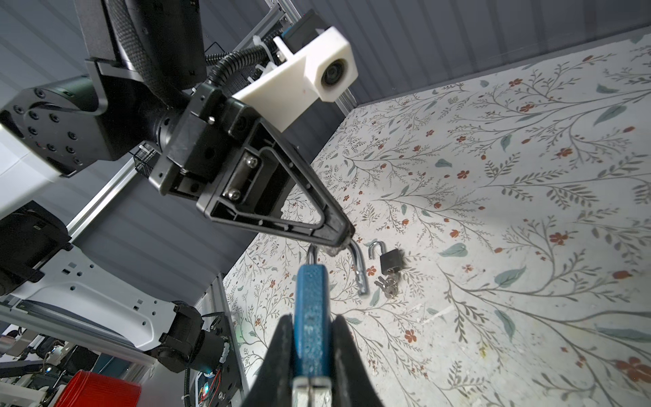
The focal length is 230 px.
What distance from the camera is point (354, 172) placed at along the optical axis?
572mm

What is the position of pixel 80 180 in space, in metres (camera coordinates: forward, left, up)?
(0.566, 0.579, 0.041)

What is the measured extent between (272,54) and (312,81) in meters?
0.035

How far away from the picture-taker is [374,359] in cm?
28.3

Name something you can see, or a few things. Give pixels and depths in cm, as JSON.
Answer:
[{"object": "small black padlock", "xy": [391, 260], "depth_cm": 33.6}]

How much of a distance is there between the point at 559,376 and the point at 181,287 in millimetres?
821

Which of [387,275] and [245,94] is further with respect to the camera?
[387,275]

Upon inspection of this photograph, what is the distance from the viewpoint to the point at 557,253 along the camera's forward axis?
0.228m

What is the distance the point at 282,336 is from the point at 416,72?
70.0cm

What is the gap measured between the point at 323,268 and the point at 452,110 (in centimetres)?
50.2

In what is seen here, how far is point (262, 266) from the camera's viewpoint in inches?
23.63

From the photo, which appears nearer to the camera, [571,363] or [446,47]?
[571,363]

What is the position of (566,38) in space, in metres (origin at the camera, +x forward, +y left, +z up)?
(0.382, -0.423, 0.251)

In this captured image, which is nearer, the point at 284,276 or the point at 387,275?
the point at 387,275

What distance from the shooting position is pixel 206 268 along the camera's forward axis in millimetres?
743

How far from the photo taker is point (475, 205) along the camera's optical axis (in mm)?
312

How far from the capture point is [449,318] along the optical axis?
0.256 m

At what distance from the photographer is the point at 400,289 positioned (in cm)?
31.3
